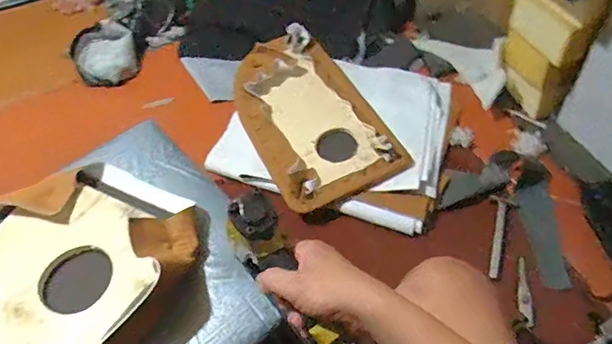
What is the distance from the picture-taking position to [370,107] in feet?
3.369

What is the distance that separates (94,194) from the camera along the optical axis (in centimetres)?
64.5

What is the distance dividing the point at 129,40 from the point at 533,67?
95.0 centimetres

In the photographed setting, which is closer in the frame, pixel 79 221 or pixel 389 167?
pixel 79 221

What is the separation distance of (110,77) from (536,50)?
3.138 ft

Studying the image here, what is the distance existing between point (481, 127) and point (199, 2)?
82.4 centimetres

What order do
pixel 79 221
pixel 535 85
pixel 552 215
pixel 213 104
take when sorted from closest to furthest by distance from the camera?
pixel 79 221
pixel 552 215
pixel 535 85
pixel 213 104

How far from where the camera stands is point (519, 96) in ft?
3.366

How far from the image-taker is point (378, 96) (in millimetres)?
1073

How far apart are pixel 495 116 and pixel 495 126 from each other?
0.024m

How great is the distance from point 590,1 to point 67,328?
35.68 inches

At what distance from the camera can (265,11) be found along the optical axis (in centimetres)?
123.4

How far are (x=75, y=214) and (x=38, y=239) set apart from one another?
0.173 feet

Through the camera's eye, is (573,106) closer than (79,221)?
No

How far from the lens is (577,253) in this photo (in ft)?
2.718

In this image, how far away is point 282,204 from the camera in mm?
917

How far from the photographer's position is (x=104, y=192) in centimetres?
65.1

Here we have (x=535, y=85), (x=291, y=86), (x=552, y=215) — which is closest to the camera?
(x=552, y=215)

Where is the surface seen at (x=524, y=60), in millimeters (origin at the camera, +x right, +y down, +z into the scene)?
(428, -219, 958)

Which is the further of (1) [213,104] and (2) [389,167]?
(1) [213,104]

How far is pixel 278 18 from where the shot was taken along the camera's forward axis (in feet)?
3.977

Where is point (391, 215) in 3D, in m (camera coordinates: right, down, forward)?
(0.156, 0.080, 0.889)

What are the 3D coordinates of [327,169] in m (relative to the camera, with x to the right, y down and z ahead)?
(0.041, -0.004, 0.932)
